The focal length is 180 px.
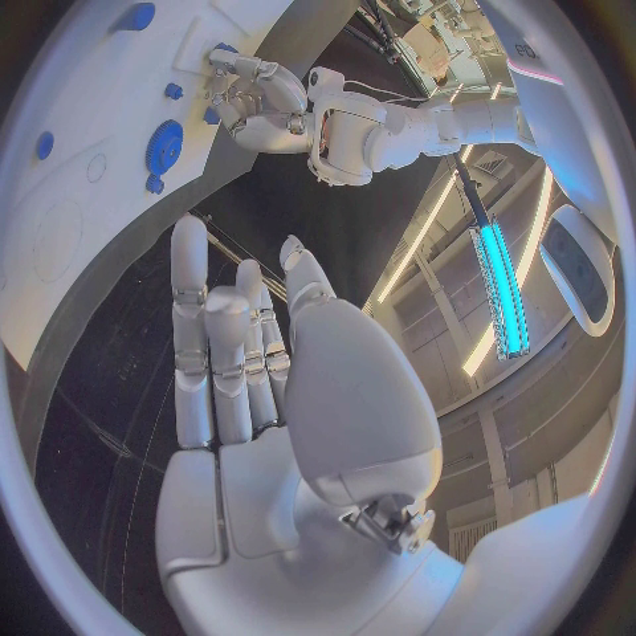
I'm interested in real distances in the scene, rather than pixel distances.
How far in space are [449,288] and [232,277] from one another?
9.472 feet

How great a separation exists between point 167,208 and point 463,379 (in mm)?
2843

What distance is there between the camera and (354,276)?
1.399m

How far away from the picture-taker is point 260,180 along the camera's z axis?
3.111 feet

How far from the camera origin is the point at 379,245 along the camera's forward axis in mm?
1334

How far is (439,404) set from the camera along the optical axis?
6.395ft

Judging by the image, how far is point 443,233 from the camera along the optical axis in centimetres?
279.7

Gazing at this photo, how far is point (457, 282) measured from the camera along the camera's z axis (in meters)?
2.181

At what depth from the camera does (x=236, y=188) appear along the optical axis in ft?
3.066

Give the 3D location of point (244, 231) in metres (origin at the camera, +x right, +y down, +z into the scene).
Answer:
(-0.437, -0.445, 1.056)

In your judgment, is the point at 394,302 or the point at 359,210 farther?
the point at 394,302

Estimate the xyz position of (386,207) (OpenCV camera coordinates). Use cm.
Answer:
(56.6, -67.3, 120.3)

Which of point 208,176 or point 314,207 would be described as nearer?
point 208,176

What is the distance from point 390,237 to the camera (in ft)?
4.339

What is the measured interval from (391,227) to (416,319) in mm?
1898

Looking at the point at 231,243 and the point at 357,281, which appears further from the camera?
the point at 357,281

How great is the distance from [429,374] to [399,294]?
1.384 meters
